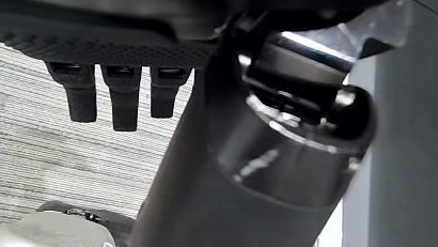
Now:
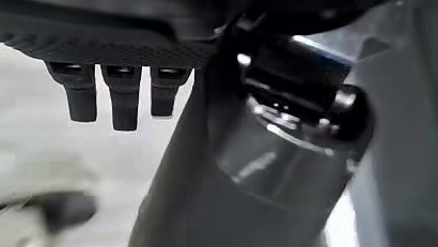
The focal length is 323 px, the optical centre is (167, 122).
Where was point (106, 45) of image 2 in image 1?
on the gripper
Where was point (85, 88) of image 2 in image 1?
on the gripper
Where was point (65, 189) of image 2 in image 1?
hidden
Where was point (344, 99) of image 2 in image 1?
on the gripper
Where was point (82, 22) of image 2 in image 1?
on the gripper
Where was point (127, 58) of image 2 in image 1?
on the gripper
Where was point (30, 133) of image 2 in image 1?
hidden
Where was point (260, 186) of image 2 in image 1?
on the gripper
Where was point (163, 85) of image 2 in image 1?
on the gripper
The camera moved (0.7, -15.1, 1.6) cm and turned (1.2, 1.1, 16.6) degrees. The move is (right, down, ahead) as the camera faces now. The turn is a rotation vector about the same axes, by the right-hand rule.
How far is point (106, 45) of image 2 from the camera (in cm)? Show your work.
Same point in image 1: it moves with the camera, so can't triangulate
Estimated depth ≈ 7.8 cm
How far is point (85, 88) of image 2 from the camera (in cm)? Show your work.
Same point in image 1: it moves with the camera, so can't triangulate
Estimated depth ≈ 15.0 cm
